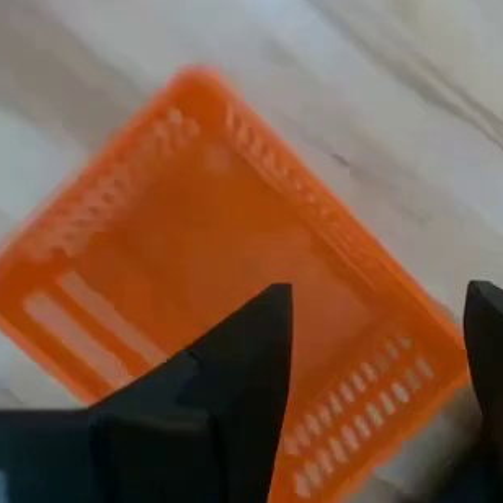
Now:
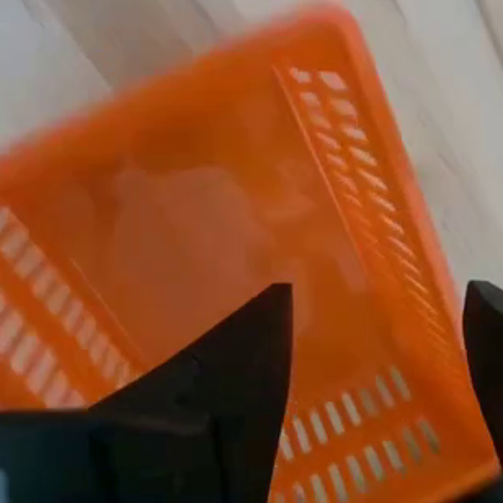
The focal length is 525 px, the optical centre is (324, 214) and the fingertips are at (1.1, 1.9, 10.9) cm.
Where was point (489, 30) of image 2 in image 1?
[362, 45]
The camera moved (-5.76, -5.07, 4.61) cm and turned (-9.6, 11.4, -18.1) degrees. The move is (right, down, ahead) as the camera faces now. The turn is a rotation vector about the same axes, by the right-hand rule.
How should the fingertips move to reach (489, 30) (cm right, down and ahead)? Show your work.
In image 1: (362, 45)
Lens distortion: small
Corrected for the turn = (362, 45) rotated by (9.6, -11.4, 18.1) degrees = (326, -51)
Disparity in x = 326 - 489 = -163 px
Pixels from centre = 326 - 324 = 2 px
Depth = (focal length · move right - pixels from centre · move ahead) / disparity = (525 · (-5.76) - 2 · 4.61) / (-163) = (-3024 - 9.22) / (-163) = -3033.22 / (-163) = 18.6 cm
Right of the camera = (x - centre x) · depth / focal length = (489 - 324) · 18.6 / 525 = 5.8 cm
Down from the camera = (y - centre y) · depth / focal length = (30 - 214) · 18.6 / 525 = -6.5 cm
Offset = (right, down, depth) - fingertips = (5.8, -6.5, 18.6) - (1.1, 1.9, 10.9) = (4.7, -8.4, 7.7) cm
Would closing now pinch that exact spot? no
